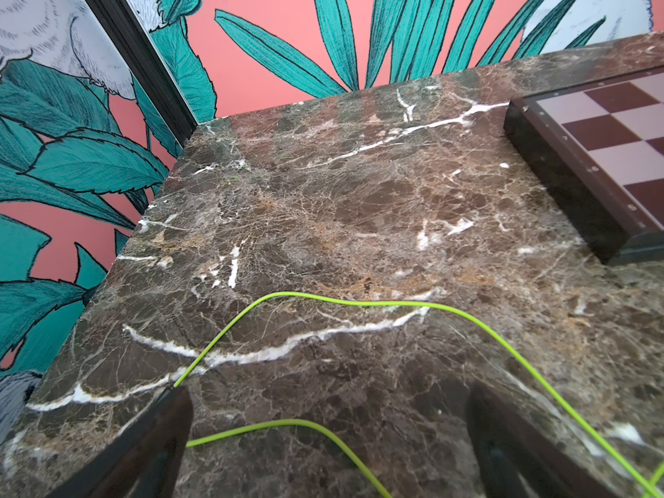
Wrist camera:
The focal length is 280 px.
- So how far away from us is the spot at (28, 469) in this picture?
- 17 cm
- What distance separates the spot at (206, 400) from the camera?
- 17 cm
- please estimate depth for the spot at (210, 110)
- 42 cm
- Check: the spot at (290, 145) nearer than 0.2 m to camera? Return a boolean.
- false
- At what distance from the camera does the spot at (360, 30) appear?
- 34 cm
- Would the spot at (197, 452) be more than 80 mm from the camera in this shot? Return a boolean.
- true
